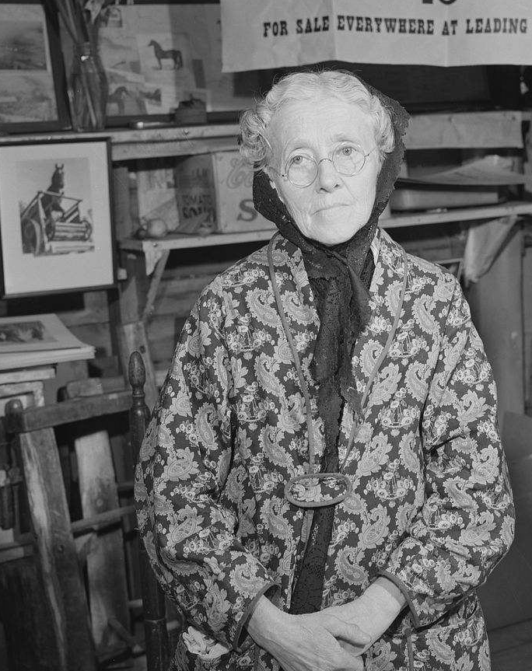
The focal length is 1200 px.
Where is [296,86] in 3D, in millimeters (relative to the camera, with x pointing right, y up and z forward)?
(48, 390, 1895)

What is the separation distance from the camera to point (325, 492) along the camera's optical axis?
1.93m

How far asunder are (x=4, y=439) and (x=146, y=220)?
608mm

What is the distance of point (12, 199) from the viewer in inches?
102

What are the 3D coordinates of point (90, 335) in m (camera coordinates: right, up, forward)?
(-0.44, 0.00, 3.02)

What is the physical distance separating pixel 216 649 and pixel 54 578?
2.82ft

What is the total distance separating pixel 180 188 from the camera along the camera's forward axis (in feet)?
9.28

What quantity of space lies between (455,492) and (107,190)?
3.79ft

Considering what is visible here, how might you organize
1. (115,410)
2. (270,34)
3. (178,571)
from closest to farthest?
(178,571), (270,34), (115,410)

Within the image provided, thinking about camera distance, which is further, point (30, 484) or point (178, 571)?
point (30, 484)

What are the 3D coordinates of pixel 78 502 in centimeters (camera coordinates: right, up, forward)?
(-48, -42, 304)

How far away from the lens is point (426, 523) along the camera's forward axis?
1951 millimetres

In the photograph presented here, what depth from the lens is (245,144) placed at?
6.41 ft

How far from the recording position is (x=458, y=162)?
2.94 metres

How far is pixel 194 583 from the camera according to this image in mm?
1901

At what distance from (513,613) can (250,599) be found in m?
1.44

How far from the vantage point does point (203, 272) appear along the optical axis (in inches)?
119

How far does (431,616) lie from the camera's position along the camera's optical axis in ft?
6.29

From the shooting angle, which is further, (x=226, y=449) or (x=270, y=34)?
(x=270, y=34)

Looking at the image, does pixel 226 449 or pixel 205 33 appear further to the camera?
pixel 205 33

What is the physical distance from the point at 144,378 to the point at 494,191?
109cm

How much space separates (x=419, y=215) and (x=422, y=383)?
3.12 feet

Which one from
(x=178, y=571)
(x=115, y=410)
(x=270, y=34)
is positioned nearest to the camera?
(x=178, y=571)
